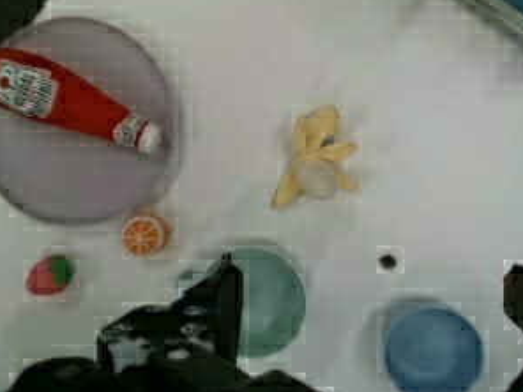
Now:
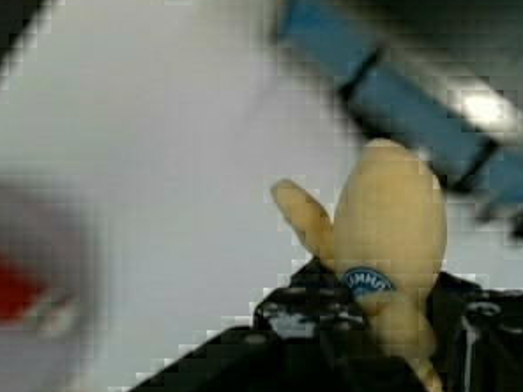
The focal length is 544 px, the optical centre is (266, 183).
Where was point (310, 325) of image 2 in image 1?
on the gripper
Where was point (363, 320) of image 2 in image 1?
on the gripper
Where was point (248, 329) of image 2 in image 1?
on the gripper
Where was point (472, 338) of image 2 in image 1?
on the gripper
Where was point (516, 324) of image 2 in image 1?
on the gripper
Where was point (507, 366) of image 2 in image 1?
on the gripper
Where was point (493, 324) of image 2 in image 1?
on the gripper
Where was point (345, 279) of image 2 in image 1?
on the gripper
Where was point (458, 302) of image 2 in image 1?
on the gripper
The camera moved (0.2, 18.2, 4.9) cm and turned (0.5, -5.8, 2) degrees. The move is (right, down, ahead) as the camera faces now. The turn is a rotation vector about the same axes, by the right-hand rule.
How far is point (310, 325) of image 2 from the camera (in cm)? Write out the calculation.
Same point in image 1: it moves with the camera, so can't triangulate
Depth ≈ 11.4 cm
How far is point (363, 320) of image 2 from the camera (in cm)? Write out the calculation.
Same point in image 1: it moves with the camera, so can't triangulate
Depth ≈ 12.2 cm
